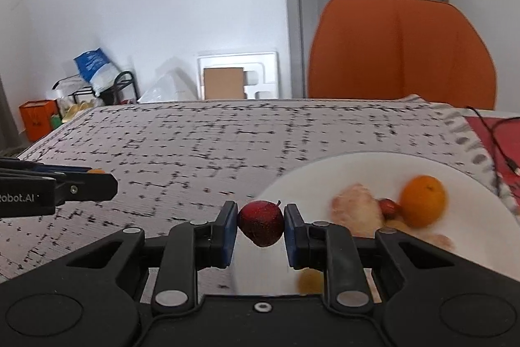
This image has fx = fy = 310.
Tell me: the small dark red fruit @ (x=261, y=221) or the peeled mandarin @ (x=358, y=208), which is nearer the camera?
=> small dark red fruit
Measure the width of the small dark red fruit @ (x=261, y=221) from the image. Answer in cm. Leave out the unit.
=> 1.9
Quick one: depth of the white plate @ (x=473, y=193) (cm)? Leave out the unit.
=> 20.3
